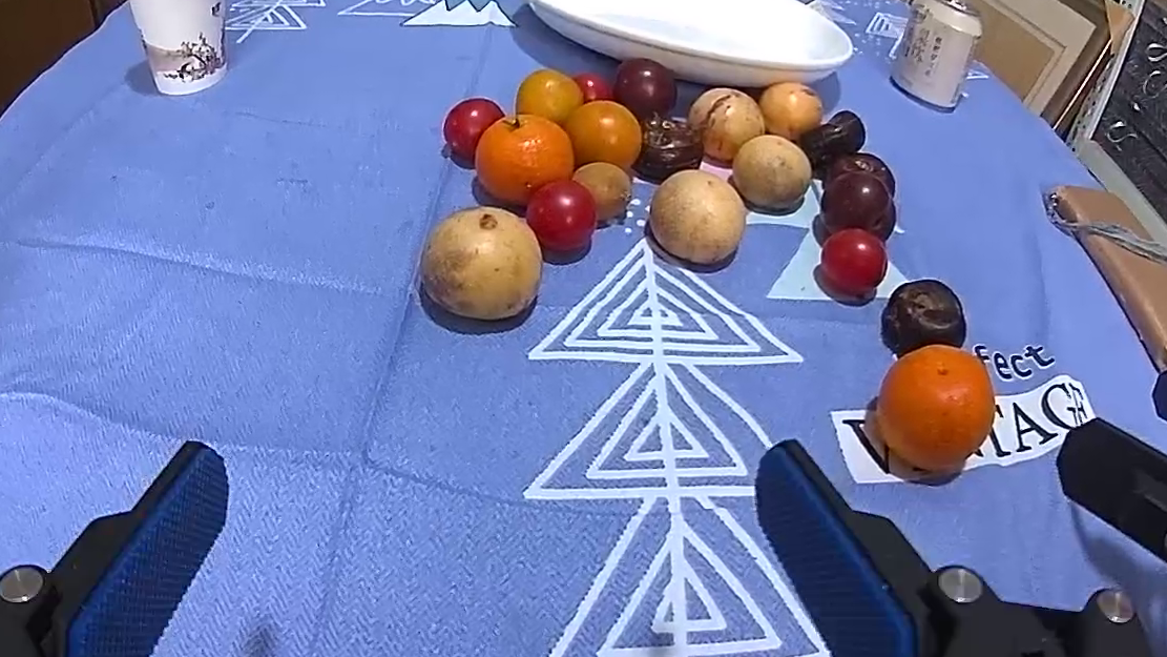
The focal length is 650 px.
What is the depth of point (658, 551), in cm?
17.7
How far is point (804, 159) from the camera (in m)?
0.302
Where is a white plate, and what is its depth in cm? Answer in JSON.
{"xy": [707, 24], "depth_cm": 48.9}
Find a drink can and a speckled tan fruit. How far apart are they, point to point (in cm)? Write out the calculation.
Drink can: at (940, 43), depth ≈ 39.5 cm
Speckled tan fruit: at (479, 266), depth ≈ 23.3 cm
Gap across the image ≈ 39.9 cm
Depth gap = 39.5 − 23.3 = 16.2 cm
Straight-line distance = √(gap across the image² + depth gap²) = √(39.9² + 16.2²) = 43.1 cm
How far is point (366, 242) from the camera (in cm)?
28.2
